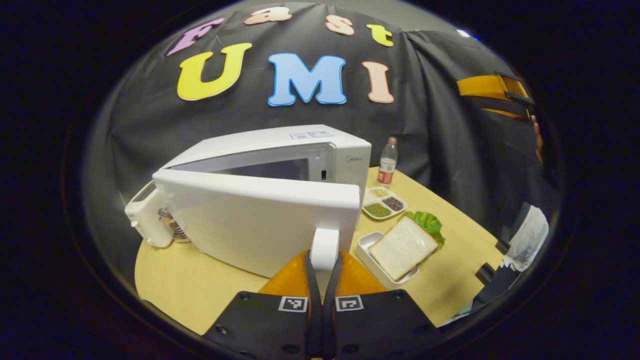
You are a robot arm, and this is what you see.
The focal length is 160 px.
> nearer the camera? the sandwich at pixel (401, 246) or the small bottle at pixel (386, 162)
It looks like the sandwich is nearer.
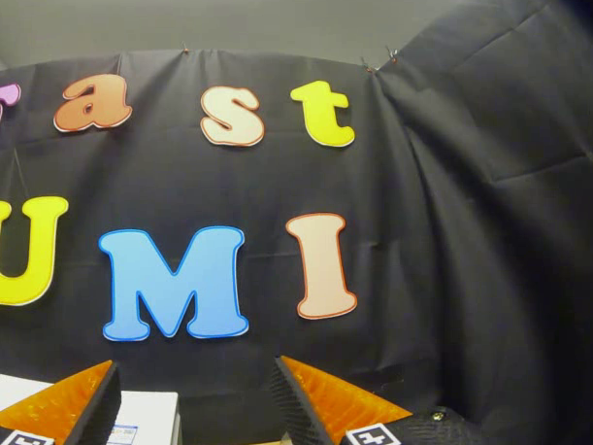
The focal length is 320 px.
> nearer the camera? point (173, 425) or point (34, 295)
It looks like point (173, 425) is nearer.
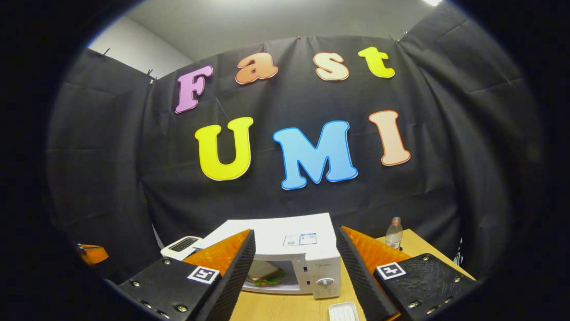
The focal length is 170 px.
> nearer the camera? the bottle at pixel (394, 234) or point (174, 229)
It looks like the bottle at pixel (394, 234) is nearer.
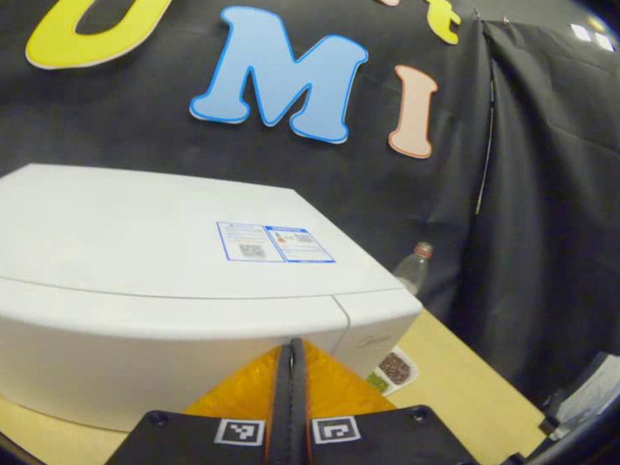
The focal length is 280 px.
> nearer the camera? point (98, 190) or the white microwave at pixel (138, 272)
It looks like the white microwave at pixel (138, 272) is nearer.
